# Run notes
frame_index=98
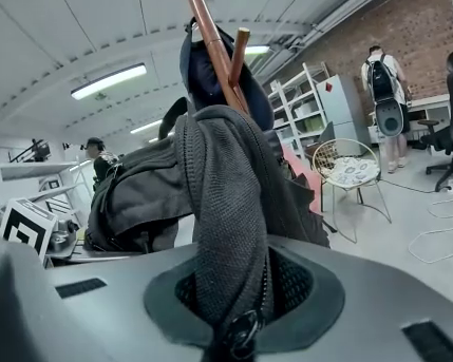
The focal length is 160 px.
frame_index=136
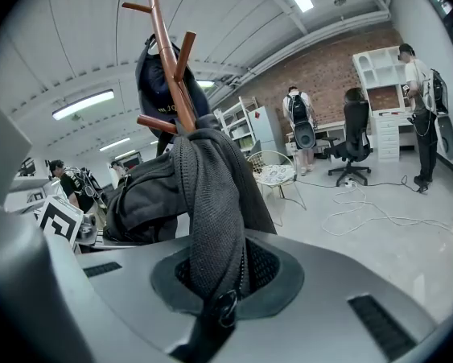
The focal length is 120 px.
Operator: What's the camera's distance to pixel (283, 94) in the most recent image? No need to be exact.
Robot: Its depth is about 2.4 m.
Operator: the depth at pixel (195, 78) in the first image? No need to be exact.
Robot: Its depth is about 0.3 m.
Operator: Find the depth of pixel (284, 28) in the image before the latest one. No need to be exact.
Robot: 2.0 m, roughly.
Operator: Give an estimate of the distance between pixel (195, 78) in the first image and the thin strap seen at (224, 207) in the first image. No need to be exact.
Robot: It's about 0.3 m.
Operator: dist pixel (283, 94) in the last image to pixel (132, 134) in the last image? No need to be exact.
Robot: Roughly 5.1 m in a straight line.
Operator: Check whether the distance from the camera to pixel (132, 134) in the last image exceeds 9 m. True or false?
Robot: false
